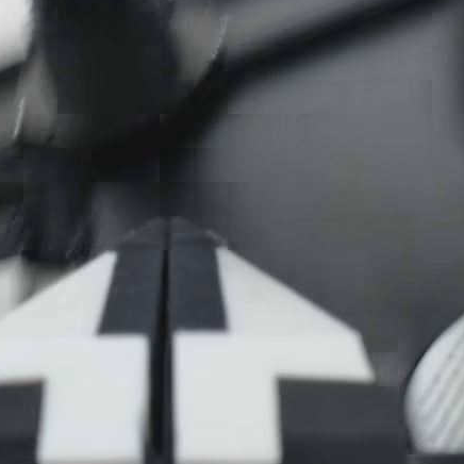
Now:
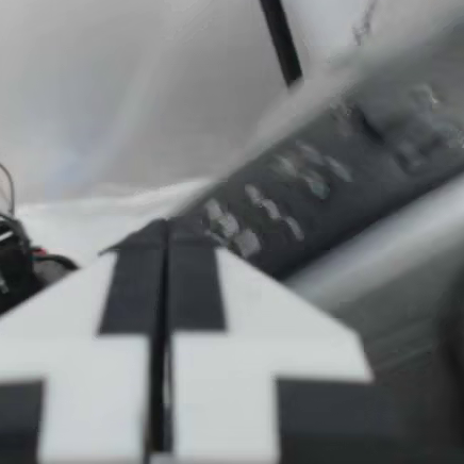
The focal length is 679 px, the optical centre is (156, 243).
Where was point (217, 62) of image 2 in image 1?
out of view
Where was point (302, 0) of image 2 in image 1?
out of view
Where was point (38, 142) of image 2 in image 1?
out of view
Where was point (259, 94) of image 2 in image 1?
out of view
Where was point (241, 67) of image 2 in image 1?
out of view
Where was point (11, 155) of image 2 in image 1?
out of view
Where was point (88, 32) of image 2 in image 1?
out of view
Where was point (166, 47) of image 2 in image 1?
out of view
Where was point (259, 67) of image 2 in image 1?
out of view
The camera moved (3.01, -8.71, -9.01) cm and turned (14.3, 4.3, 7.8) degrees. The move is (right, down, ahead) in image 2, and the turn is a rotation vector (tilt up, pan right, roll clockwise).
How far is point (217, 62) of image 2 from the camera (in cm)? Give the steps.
Match in image 1: out of view, so can't triangulate
Depth ≈ 82.1 cm
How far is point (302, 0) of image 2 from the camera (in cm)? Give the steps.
Match in image 1: out of view, so can't triangulate
Depth ≈ 71.2 cm
